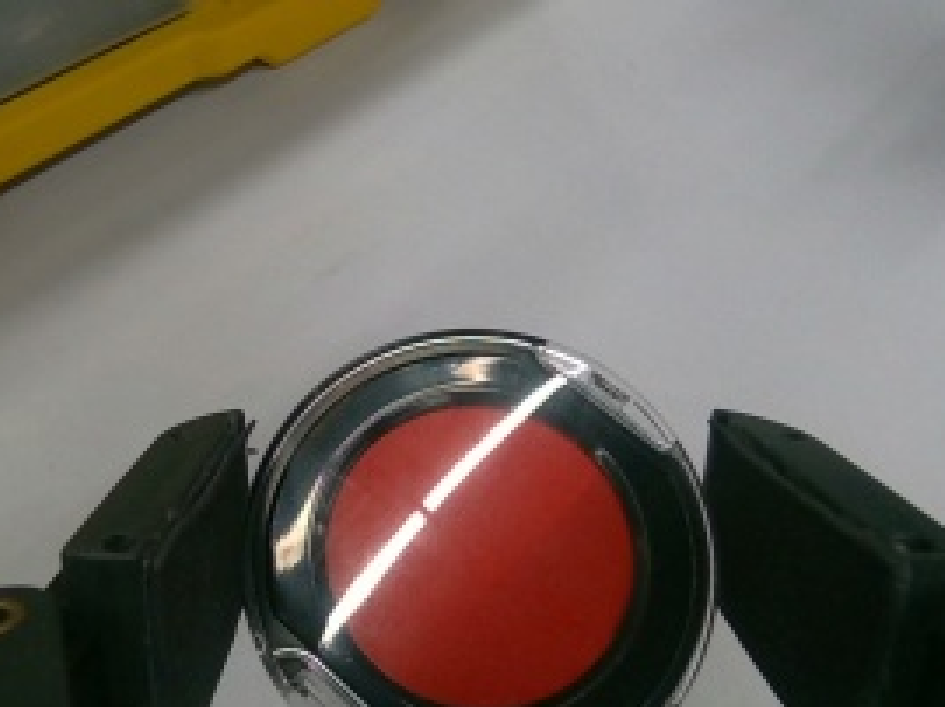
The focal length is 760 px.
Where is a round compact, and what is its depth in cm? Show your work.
Location: (481, 603)
Opposite edges: (253, 565), (712, 565)
Span in the image = 712 − 253 = 459 px
True span ≈ 5.0 cm
Depth = focal length × true span ÷ span in the image = 760 × 5.0 ÷ 459 = 8.3 cm
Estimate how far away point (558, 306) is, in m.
0.22
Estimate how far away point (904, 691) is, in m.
0.06
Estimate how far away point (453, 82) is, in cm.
27.6
